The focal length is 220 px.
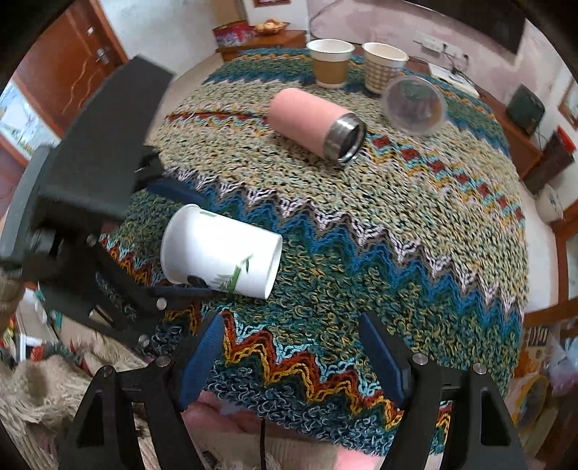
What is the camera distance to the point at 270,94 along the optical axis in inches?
12.00

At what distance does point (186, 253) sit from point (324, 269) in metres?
0.12

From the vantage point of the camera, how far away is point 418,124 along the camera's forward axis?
0.794 feet

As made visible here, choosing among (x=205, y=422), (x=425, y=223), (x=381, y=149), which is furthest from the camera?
(x=381, y=149)

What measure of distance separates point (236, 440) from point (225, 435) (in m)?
0.01

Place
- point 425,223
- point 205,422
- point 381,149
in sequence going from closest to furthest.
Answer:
1. point 205,422
2. point 425,223
3. point 381,149

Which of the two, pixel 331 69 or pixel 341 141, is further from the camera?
pixel 331 69

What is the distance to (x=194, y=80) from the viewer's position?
1.61 meters

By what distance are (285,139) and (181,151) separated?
0.16 meters

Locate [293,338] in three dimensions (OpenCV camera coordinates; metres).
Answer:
(0.001, 0.071, 0.183)

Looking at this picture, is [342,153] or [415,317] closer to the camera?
[415,317]

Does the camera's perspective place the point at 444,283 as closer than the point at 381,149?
Yes

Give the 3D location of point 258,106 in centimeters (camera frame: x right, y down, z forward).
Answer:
(-5.4, -23.8, 29.6)

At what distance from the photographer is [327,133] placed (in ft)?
0.63

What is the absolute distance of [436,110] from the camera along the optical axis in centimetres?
21.0

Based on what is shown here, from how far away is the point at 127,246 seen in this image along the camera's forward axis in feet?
0.79

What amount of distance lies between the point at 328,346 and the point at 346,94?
366mm

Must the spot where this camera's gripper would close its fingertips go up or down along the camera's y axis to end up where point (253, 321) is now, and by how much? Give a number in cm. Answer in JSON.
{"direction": "down", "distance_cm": 2.2}

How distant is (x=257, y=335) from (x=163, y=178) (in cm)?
15.9

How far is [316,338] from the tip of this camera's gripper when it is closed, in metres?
0.07

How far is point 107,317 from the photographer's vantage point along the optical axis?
3.83 inches

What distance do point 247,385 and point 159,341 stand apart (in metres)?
0.10

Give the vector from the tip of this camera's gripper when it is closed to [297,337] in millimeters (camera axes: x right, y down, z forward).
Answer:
(3, 33, 53)

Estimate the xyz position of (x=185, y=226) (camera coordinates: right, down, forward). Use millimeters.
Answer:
(-81, -22, 154)

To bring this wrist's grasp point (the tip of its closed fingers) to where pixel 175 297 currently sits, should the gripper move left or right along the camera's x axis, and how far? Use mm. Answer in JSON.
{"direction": "left", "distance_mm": 81}

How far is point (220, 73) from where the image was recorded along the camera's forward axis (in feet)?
1.21

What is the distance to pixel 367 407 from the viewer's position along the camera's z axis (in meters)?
0.15
